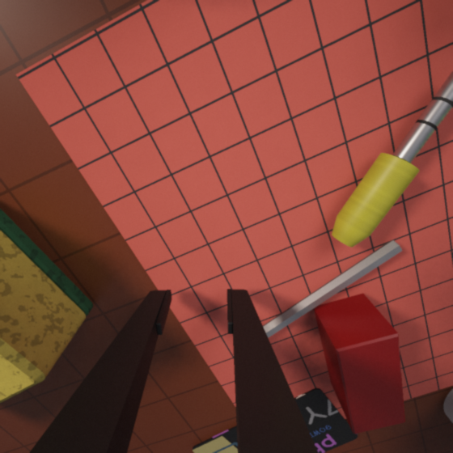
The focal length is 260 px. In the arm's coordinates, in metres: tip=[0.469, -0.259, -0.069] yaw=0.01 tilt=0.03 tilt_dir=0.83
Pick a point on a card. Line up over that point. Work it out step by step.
Card: pixel (317, 421)
Spot straight below the gripper: (200, 283)
Offset right in the image ≈ 0.063 m
Offset up in the image ≈ -0.095 m
Image right, in the arm's axes = (cos(yaw), sin(yaw)) = (cos(0.01), sin(0.01)) = (1.000, 0.010)
Image up, in the arm's axes = (-sin(yaw), cos(yaw)) = (-0.010, 1.000)
Move = offset right × image right + offset up × image up = 0.063 × (1.000, 0.010) + (-0.095) × (-0.010, 1.000) = (0.064, -0.094) m
New position = tip + move = (0.469, -0.259) + (0.064, -0.094) = (0.533, -0.353) m
Distance to move = √(0.064² + (-0.094)²) = 0.114 m
Lined up already (within 0.02 m)? 0.114 ≥ 0.02, so no
